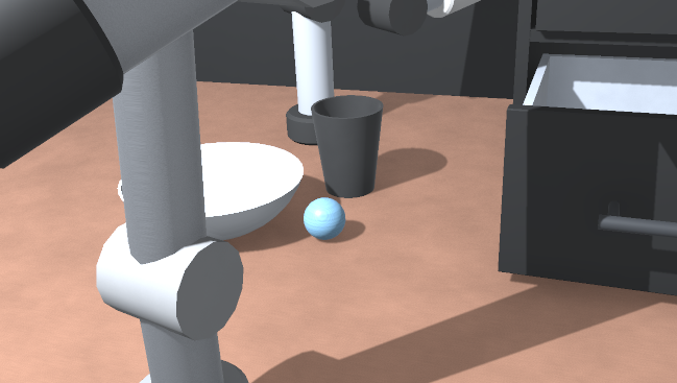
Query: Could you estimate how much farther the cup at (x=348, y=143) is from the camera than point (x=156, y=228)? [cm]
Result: 36.1
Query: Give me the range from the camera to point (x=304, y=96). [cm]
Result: 93.6
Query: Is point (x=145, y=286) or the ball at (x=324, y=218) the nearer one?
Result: point (x=145, y=286)
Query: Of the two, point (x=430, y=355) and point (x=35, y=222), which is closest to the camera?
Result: point (x=430, y=355)
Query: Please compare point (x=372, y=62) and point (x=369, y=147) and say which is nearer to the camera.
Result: point (x=369, y=147)
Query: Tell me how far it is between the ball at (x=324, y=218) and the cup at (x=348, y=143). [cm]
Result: 10.4
